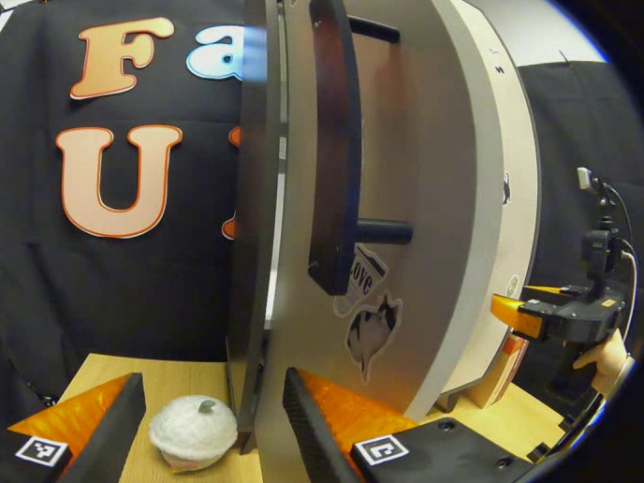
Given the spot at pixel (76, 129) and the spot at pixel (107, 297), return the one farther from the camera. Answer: the spot at pixel (107, 297)
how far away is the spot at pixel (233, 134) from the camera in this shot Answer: 26.3 in
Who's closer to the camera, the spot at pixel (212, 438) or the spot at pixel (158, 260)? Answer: the spot at pixel (212, 438)
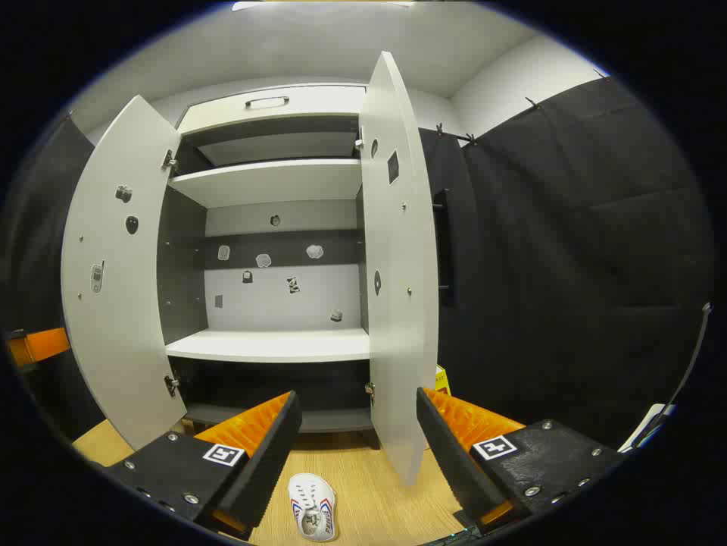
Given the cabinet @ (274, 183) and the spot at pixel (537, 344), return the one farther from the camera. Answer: the spot at pixel (537, 344)
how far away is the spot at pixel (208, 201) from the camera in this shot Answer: 23.5 in
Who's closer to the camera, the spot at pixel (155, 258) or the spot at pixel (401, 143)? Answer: the spot at pixel (401, 143)
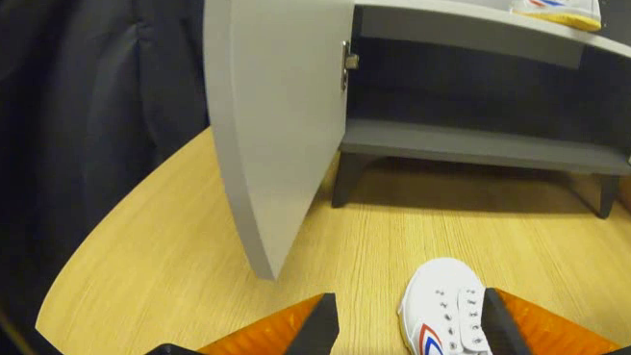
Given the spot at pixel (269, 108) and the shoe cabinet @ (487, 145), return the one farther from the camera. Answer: the shoe cabinet @ (487, 145)
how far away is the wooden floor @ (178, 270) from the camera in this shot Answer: 13.2 in
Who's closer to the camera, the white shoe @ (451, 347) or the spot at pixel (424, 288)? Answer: the white shoe @ (451, 347)
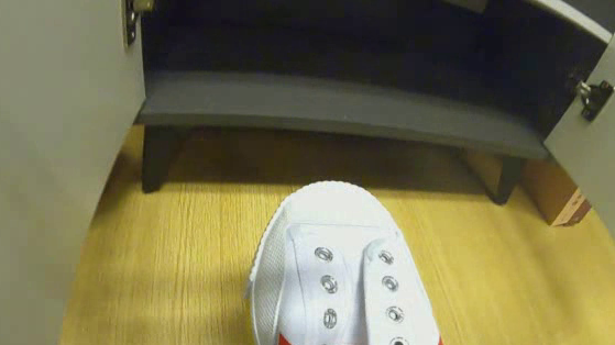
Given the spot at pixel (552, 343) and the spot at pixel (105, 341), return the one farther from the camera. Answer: the spot at pixel (552, 343)
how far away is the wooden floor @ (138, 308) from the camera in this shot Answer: 7.5 in
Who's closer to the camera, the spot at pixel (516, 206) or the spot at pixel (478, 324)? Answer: the spot at pixel (478, 324)
